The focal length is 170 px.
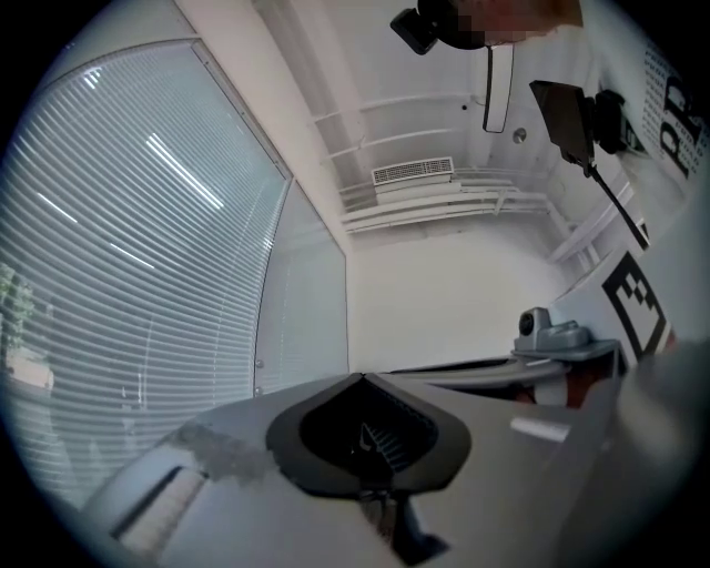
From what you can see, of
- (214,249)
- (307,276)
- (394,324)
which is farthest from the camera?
(394,324)

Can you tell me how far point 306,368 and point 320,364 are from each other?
0.171m

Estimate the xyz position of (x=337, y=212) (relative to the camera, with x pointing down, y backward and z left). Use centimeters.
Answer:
(-86.4, -189.5, 25.4)

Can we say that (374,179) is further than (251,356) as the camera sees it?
Yes

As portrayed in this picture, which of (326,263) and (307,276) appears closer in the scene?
(307,276)

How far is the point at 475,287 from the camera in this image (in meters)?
1.759

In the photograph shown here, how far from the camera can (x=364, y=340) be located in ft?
5.821

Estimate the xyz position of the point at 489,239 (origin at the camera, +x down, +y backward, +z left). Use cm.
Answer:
(-63.7, -194.4, -182.3)

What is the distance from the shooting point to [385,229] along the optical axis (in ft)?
7.574

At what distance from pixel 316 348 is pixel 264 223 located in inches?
31.88

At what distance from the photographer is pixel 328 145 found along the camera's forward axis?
167.0 cm

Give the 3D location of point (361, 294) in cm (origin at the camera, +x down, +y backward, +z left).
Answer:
(12.0, -198.4, -2.5)

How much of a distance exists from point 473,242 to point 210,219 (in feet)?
8.505

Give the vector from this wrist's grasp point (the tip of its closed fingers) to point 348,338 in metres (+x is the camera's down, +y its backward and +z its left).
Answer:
(0.516, -1.585, 0.114)

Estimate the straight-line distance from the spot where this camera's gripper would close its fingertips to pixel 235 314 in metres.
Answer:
0.609

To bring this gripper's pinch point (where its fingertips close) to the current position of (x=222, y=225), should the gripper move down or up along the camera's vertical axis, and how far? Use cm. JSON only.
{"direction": "up", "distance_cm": 26.6}

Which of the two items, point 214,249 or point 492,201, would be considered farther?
point 492,201

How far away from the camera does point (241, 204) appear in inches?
22.50

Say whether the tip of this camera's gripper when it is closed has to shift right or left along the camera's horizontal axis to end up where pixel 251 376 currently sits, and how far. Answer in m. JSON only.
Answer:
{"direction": "left", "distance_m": 0.412}

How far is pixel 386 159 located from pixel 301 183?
133.6cm

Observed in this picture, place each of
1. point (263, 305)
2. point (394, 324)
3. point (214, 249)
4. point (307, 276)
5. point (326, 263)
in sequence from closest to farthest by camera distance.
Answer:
point (214, 249)
point (263, 305)
point (307, 276)
point (326, 263)
point (394, 324)

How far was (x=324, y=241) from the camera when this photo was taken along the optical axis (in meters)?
1.438

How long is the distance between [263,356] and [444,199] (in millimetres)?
2171

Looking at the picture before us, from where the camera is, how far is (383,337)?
5.741 feet

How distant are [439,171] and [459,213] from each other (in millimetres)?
627

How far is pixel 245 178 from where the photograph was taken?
58.7 cm

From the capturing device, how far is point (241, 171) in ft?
1.833
